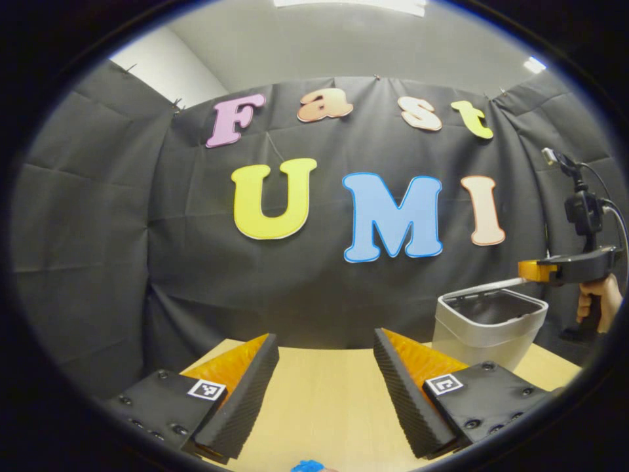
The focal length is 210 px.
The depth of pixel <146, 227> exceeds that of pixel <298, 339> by 12.6 centimetres.
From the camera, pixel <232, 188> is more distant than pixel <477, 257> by 19.6 centimetres.
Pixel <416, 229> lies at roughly 58.7 centimetres from the camera.
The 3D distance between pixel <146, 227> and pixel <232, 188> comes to 52.2 centimetres.
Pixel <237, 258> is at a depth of 67.5 centimetres.
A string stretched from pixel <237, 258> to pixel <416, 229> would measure 59.1 centimetres.
